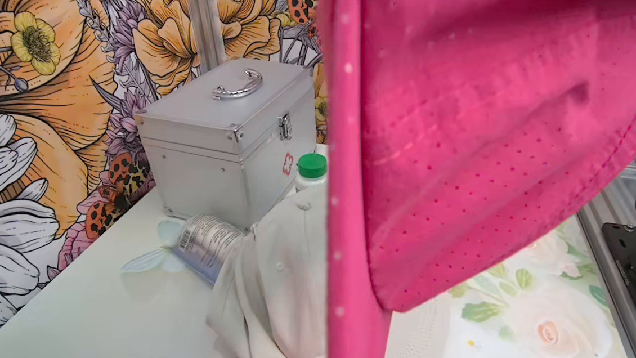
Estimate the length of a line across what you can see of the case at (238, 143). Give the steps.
Real size ≈ 27.2 cm
Edge pixels: (152, 171), (315, 120)
Size in the image = √((315 − 152)² + (171 − 120)²) = 171 px
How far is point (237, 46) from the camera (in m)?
0.78
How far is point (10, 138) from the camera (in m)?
0.44
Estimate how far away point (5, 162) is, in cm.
43.6
